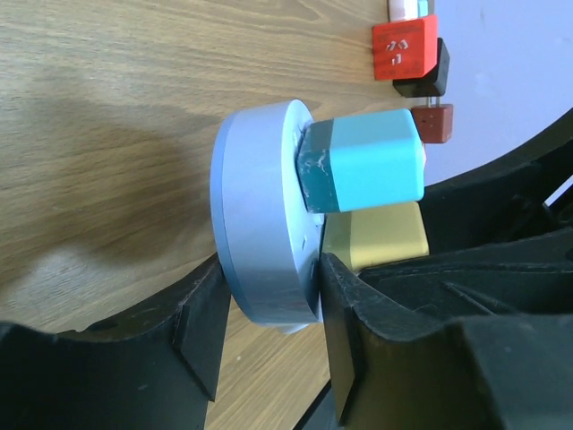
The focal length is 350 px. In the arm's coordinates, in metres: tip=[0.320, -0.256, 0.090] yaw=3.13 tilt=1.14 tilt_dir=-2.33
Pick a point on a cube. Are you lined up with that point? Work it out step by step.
Cube: pixel (361, 161)
Where the gripper would land if lowered straight down: (159, 237)
Error right in the image ≈ 0.000 m
Error up in the image ≈ 0.041 m
Image right, in the arm's axes = (cos(yaw), sin(yaw)) = (cos(3.13), sin(3.13)) = (-1.000, 0.012)
Image up, in the arm's axes = (-sin(yaw), cos(yaw)) = (-0.012, -1.000)
Move = error right · image right + error up · image up = 0.000 · (-1.000, 0.012) + 0.041 · (-0.012, -1.000) = (0.000, -0.041) m
Goal = tip + move = (0.320, -0.256) + (0.000, -0.041) = (0.320, -0.297) m
Length of the move = √(0.000² + (-0.041)²) = 0.041 m
Lined up (within 0.02 m)? 0.041 ≥ 0.02, so no
